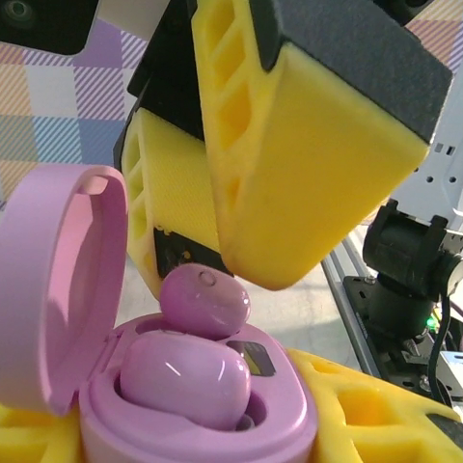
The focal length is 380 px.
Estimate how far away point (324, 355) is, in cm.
40.7
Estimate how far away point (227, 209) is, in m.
0.069
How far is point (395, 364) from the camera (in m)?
0.388
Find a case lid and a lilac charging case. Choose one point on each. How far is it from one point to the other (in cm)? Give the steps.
Case lid: at (27, 291), depth ≈ 4.5 cm
Lilac charging case: at (36, 265), depth ≈ 4.5 cm
Difference in the image plane ≈ 0.3 cm
Depth difference = 4.5 - 4.5 = 0.0 cm
Distance = √(difference in the image plane² + depth difference²) = √(0.3² + 0.0²) = 0.3 cm
